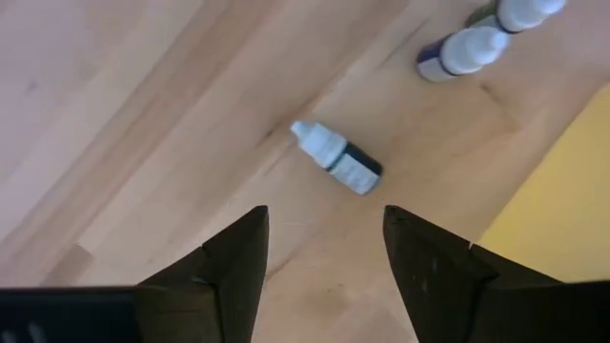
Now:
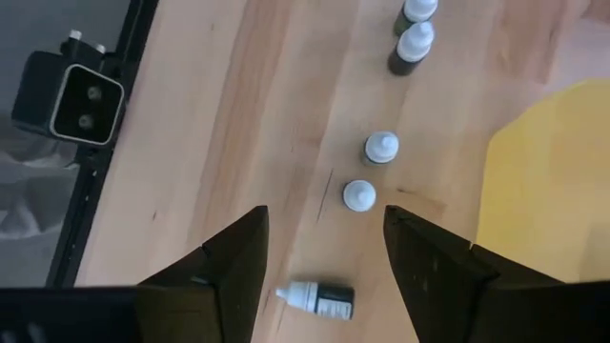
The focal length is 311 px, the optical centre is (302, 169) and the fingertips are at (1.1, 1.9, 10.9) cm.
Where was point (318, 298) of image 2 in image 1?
[344, 153]
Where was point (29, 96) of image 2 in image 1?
out of view
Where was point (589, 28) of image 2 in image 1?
out of view
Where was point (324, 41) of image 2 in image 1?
out of view
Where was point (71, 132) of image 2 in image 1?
out of view
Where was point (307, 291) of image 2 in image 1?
[332, 141]
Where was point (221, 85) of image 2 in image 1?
out of view
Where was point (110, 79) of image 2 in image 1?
out of view
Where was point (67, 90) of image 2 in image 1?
out of view
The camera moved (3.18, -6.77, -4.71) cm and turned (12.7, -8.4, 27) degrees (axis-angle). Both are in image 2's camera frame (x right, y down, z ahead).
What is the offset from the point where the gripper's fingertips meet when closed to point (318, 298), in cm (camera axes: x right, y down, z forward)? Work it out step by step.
Same point in image 1: (344, 153)
Lens distortion: small
Without the rotation = (344, 153) rotated by (-12.7, 8.4, -27) degrees = (394, 192)
Parallax in y = 192 - 298 = -106 px
Pixels from centre = 192 - 169 = 23 px
Depth = (focal length · move down - pixels from centre · move ahead) / parallax = (311 · (-6.77) - 23 · (-4.71)) / (-106) = (-2105.47 - (-108.33)) / (-106) = -1997.14 / (-106) = 18.8 cm
Right of the camera = (x - centre x) · depth / focal length = (318 - 302) · 18.8 / 311 = 1.0 cm
Down from the camera = (y - centre y) · depth / focal length = (298 - 169) · 18.8 / 311 = 7.8 cm
From the fingertips = (right, down, depth) - fingertips = (1.0, 7.8, 18.8) - (1.1, 1.9, 10.9) = (-0.1, 5.9, 7.9) cm
Is that point where the fingertips would close? no
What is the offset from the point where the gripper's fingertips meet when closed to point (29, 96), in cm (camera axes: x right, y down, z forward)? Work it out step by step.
Same point in image 1: out of view, so can't triangulate
Estimated depth ≈ 16.8 cm
Right of the camera ≈ -15.0 cm
Down from the camera ≈ -4.0 cm
From the fingertips = (right, down, depth) - fingertips = (-15.0, -4.0, 16.8) - (1.1, 1.9, 10.9) = (-16.1, -5.9, 5.9) cm
Is that point where the fingertips would close? no
